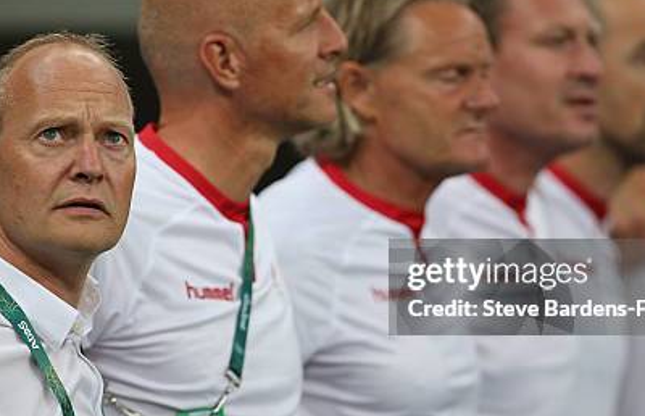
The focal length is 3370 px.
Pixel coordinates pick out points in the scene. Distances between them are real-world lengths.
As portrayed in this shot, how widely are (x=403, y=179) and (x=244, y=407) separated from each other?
107 centimetres

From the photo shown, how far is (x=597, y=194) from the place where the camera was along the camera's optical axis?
7.51 metres

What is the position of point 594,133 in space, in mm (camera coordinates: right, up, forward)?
(564, 156, 6999)

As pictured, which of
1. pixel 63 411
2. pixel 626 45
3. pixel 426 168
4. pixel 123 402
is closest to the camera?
pixel 63 411

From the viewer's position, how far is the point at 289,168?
379 inches

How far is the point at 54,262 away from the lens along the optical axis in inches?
170

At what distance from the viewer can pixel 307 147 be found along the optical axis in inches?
244

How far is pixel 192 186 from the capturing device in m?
5.23

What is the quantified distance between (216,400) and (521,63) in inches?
80.7

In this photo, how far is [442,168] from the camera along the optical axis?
19.9 ft

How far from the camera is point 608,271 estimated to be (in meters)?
7.16

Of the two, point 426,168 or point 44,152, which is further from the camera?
point 426,168

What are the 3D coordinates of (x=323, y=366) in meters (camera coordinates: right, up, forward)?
(0.00, -0.27, 5.76)

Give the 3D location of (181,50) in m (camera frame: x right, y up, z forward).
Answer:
(-0.22, 0.24, 5.24)

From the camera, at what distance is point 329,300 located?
578cm

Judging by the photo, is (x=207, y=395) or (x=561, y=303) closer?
(x=207, y=395)

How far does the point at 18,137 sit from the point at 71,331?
0.92 ft

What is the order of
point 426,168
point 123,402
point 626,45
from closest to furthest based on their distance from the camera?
point 123,402, point 426,168, point 626,45

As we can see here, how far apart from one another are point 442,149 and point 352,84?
0.79 feet

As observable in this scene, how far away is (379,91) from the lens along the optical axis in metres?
6.16

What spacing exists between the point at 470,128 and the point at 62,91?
190cm

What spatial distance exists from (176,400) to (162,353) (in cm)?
7
